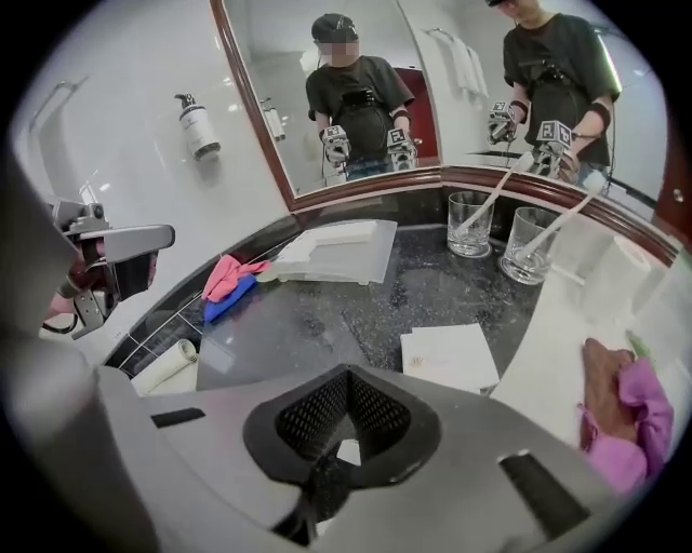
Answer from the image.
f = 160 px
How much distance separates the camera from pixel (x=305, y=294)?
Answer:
30 centimeters, roughly.
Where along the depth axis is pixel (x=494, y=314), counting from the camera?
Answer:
About 16 centimeters from the camera.
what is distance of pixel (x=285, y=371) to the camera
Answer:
Roughly 19 centimeters.
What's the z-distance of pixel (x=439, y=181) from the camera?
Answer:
Approximately 28 centimeters.
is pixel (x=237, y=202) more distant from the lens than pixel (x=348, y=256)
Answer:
yes
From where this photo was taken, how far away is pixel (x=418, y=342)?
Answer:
Around 15 centimeters.
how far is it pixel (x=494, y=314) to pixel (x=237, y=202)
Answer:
56 centimeters or so.
